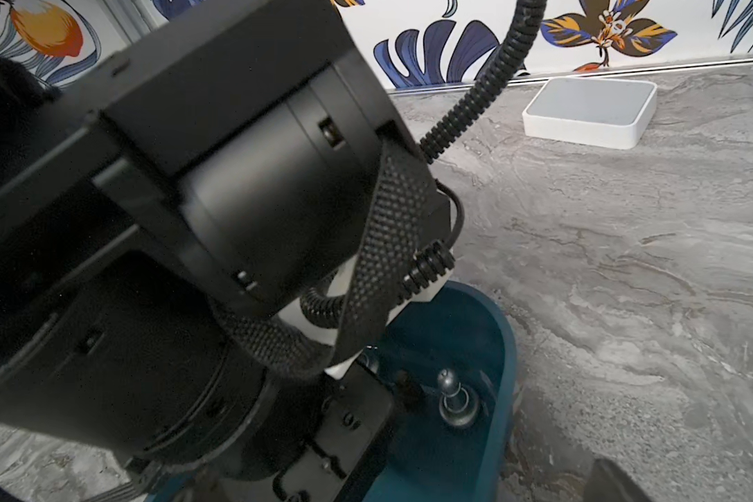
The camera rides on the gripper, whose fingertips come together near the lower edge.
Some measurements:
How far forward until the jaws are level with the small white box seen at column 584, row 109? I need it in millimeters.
366
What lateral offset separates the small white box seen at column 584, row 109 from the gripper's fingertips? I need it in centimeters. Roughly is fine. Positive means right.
16
